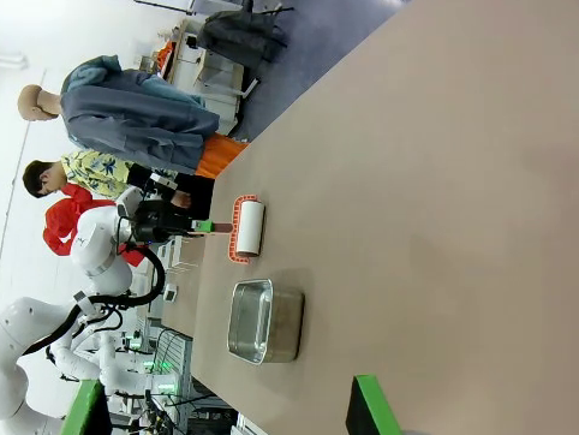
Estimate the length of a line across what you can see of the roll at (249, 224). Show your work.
True size ≈ 10.6 cm
Edge pixels: (246, 256), (253, 201)
Apparent size = √((253 - 246)² + (256 - 201)²) = 55 px
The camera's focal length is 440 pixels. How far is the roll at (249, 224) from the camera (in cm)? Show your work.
Distance = focal length · true size / apparent size = 440 · 10.6 / 55 = 84.8 cm
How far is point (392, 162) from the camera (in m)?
0.47
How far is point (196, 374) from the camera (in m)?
1.15
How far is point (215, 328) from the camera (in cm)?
103.9
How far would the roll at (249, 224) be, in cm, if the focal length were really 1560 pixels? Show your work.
Distance = focal length · true size / apparent size = 1560 · 10.6 / 55 = 300.7 cm
